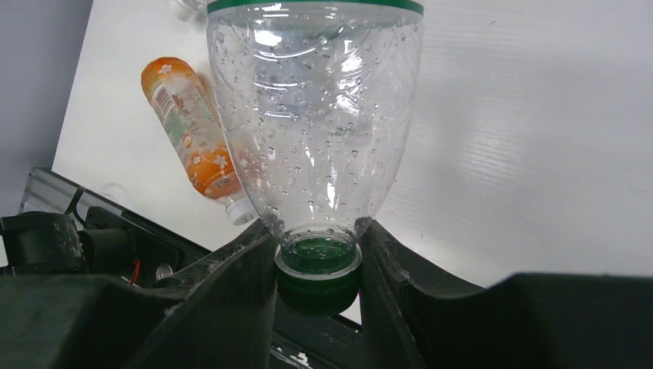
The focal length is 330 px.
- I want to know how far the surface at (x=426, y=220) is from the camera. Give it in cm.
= 30.3
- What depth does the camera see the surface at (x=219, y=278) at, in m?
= 0.077
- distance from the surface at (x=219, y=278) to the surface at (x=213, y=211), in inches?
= 13.8
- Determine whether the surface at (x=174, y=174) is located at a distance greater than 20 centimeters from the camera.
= yes
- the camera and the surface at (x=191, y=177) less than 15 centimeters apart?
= no
